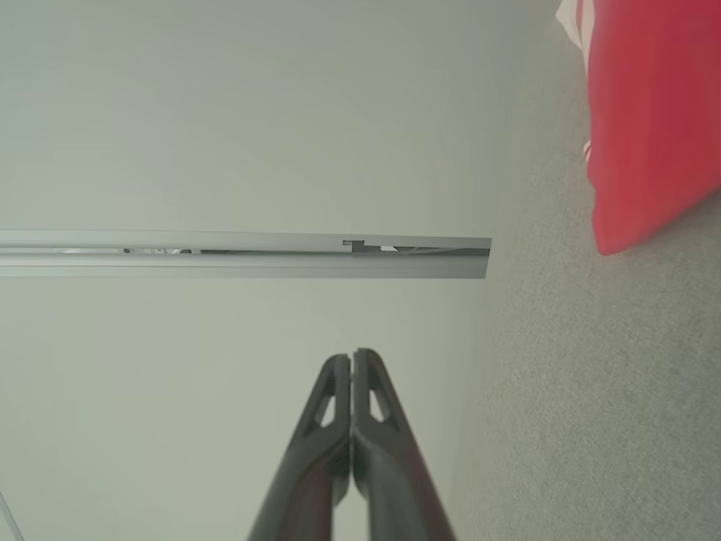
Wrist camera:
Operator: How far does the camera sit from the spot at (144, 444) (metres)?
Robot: I'd say 0.83 m.
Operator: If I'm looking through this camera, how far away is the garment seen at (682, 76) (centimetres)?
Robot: That's 17 cm.
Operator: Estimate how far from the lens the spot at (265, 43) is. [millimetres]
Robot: The spot at (265, 43) sits about 654 mm away.
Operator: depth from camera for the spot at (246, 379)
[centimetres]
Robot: The depth is 80 cm.
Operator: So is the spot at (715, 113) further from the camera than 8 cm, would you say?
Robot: Yes.
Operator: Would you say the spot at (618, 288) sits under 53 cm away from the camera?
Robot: Yes.
